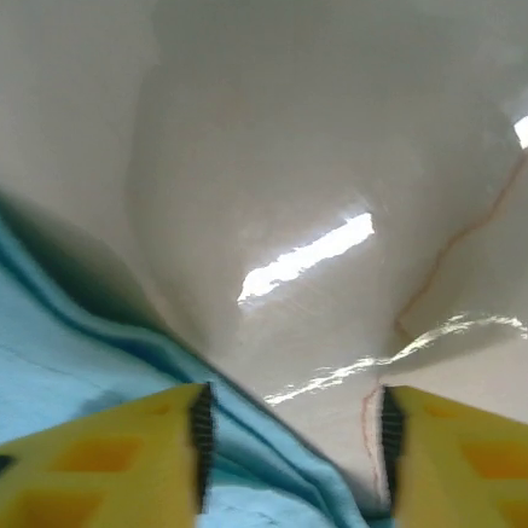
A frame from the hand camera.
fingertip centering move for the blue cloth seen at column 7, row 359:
left 6.0 cm / up 0.6 cm
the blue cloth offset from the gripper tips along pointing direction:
0.7 cm
